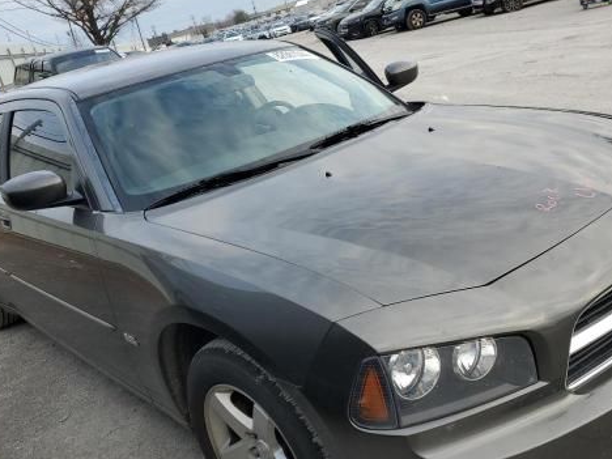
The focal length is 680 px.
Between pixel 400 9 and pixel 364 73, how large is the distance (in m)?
24.9

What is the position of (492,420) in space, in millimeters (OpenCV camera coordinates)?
(472, 483, 1729)

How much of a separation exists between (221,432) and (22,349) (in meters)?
2.67

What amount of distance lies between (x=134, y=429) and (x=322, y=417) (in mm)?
1782

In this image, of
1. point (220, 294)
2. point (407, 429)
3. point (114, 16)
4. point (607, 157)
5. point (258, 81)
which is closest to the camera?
point (407, 429)

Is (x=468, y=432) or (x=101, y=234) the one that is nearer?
(x=468, y=432)

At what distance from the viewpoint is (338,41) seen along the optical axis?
4586mm

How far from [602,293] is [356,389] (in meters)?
0.72

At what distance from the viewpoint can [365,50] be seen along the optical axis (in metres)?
23.4

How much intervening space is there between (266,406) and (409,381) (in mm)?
481

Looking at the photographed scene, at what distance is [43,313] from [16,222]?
52 centimetres

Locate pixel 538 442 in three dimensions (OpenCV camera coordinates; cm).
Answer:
(58, 53, 170)

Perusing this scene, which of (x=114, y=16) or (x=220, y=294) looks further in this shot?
(x=114, y=16)

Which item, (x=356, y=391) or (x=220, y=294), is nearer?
(x=356, y=391)

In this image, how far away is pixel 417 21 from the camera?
27850mm

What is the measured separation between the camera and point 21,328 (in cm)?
494

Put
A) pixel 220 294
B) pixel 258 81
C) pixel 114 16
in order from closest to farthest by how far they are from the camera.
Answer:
1. pixel 220 294
2. pixel 258 81
3. pixel 114 16

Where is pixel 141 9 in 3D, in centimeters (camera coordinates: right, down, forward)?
(-903, -1210, 3756)

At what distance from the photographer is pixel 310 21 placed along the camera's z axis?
150 ft

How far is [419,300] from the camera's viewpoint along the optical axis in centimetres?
179

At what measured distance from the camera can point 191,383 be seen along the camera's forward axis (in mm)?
2378

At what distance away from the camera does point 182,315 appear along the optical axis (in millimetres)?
2278

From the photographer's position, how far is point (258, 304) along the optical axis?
1.98 metres
